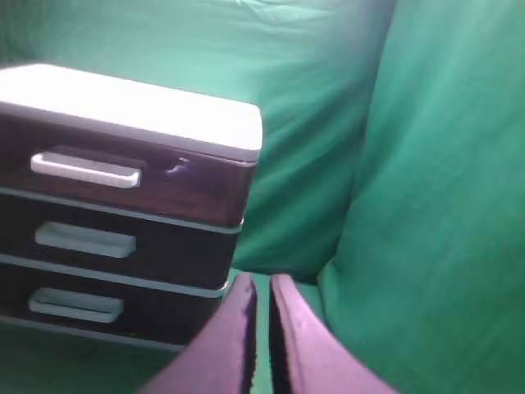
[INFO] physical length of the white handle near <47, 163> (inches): 4.0
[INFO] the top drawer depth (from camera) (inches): 15.8
